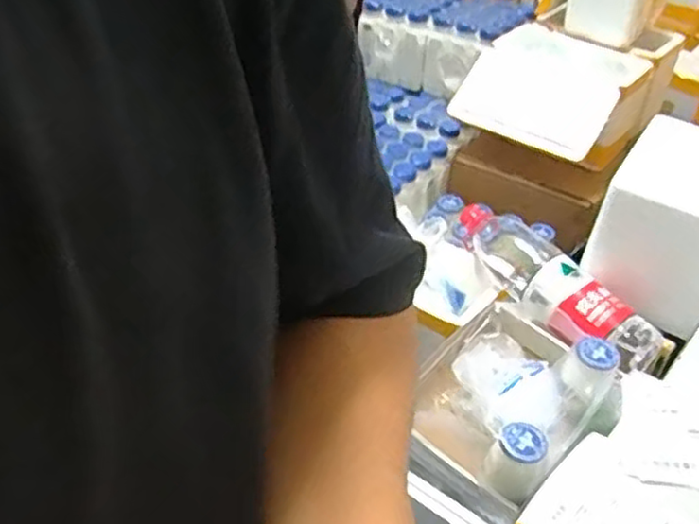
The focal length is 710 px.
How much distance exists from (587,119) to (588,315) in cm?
38.4

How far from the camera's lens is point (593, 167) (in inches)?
46.17

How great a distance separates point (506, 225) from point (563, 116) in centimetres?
26.4

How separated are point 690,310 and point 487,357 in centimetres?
29.4

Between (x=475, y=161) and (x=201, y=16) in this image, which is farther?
(x=475, y=161)

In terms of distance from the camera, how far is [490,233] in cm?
98.2

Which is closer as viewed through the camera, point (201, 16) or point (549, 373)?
point (201, 16)

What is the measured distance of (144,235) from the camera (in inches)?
7.09

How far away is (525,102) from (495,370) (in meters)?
0.553

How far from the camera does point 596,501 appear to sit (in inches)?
25.28

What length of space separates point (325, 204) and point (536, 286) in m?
0.677

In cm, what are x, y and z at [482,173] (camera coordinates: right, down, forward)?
(23.8, -15.7, 126.7)

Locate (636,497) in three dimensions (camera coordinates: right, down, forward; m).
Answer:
(0.269, 0.221, 0.645)

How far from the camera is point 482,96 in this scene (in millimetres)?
1226

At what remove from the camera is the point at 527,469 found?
0.706m

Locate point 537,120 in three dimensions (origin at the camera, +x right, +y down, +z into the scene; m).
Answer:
(0.305, -0.228, 1.149)

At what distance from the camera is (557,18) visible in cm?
133.0

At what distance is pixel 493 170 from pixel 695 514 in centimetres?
73.7

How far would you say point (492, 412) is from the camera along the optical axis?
78.4 centimetres

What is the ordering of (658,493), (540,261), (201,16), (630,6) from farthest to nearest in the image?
(630,6) > (540,261) > (658,493) > (201,16)

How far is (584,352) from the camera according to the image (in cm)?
80.1

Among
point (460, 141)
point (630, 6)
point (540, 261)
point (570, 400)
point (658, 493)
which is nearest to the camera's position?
point (658, 493)

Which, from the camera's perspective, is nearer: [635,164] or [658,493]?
[658,493]
